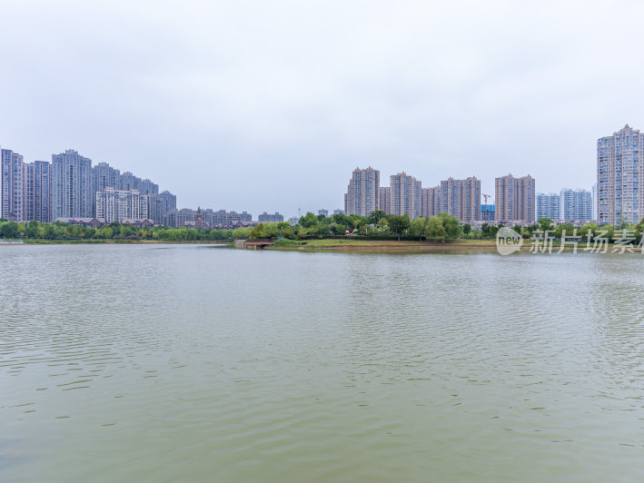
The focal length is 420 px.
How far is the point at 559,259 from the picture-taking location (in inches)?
2381

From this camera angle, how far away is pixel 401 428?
24.0 feet

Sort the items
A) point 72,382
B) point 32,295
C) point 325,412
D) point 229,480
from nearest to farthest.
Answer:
point 229,480
point 325,412
point 72,382
point 32,295

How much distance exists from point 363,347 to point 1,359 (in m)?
9.78

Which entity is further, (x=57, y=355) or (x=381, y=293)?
(x=381, y=293)

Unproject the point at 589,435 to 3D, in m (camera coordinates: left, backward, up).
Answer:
(-4.56, -6.96, -3.30)

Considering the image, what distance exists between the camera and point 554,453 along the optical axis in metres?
6.40

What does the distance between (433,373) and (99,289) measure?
22109mm

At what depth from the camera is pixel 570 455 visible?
20.9 ft

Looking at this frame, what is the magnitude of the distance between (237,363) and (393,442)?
531 cm

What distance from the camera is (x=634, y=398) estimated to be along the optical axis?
855 cm

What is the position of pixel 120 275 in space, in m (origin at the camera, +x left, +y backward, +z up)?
(16.14, -34.04, -2.75)

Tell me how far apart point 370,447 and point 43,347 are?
1057 centimetres

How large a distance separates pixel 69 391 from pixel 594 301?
76.3 ft

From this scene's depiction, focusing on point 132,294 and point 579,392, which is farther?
point 132,294

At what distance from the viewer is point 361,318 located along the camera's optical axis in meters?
17.0

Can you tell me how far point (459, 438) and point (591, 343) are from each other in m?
8.61

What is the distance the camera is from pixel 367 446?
672 centimetres

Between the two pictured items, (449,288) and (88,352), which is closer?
(88,352)

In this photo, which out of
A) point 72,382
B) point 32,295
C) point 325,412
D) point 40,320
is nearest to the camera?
point 325,412

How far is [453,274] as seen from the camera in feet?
117

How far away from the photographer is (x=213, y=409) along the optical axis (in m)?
8.12

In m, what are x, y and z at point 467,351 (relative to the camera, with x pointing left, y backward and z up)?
(-4.20, -11.92, -3.19)
